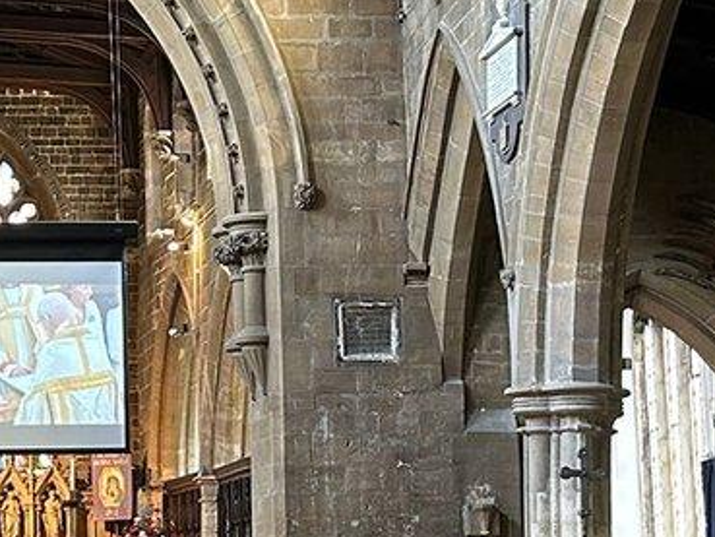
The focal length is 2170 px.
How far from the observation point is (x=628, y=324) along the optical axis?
25.9 metres

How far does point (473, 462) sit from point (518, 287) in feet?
8.35

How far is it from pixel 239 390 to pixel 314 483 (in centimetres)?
922

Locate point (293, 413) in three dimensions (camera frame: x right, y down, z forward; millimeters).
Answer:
(-530, 1210, 18127)

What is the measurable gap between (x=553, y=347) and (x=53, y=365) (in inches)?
282

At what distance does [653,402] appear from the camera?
25.2m

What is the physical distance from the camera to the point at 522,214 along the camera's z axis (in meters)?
16.1

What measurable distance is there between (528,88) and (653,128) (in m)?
4.99

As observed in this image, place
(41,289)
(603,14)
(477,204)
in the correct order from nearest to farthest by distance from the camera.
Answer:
(603,14)
(477,204)
(41,289)

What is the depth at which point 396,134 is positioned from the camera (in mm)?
18749

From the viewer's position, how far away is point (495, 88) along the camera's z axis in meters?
16.7

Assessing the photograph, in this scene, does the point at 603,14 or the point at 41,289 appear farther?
the point at 41,289

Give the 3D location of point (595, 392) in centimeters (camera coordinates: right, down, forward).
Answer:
(172, 90, 1600)

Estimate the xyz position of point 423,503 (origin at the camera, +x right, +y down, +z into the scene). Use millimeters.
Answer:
(550, 1959, 18232)

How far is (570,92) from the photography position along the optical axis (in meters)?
15.5

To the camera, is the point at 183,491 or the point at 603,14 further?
the point at 183,491

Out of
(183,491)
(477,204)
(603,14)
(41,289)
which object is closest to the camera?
(603,14)

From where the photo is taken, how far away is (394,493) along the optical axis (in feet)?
59.8

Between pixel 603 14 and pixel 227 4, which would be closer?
pixel 603 14

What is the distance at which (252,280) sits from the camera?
61.4ft

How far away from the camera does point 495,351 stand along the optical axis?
61.1 feet

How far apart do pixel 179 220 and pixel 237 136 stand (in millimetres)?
10286

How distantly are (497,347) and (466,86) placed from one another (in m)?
2.45
